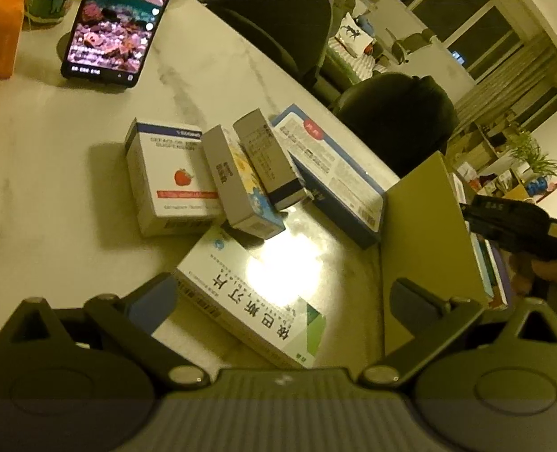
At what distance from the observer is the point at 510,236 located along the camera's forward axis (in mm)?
268

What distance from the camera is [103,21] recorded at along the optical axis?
0.209 metres

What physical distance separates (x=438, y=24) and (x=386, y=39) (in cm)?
87.3

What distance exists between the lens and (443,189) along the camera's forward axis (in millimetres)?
345

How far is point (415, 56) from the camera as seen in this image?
4009 mm

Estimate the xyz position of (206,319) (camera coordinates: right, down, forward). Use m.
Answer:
(-0.049, 0.064, 0.216)

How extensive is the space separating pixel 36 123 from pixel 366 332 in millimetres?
344

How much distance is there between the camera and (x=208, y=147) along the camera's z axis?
9.66 inches

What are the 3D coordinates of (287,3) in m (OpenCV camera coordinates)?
(0.029, -0.775, 0.975)

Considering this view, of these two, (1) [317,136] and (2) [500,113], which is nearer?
(1) [317,136]

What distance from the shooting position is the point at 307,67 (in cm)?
98.4

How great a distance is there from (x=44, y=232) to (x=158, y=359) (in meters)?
0.158

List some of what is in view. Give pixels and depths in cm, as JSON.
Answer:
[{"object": "strawberry box", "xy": [169, 177], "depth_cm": 21.8}, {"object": "marble table", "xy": [14, 174], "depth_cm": 16.9}, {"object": "phone", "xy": [129, 4], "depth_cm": 21.2}, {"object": "storage box", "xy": [424, 228], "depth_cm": 34.3}]

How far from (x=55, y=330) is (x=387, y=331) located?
0.998ft

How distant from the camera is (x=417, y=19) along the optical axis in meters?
3.745

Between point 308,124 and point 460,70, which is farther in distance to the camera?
point 460,70

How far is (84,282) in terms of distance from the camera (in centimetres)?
17.5

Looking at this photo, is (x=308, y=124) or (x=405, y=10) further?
(x=405, y=10)
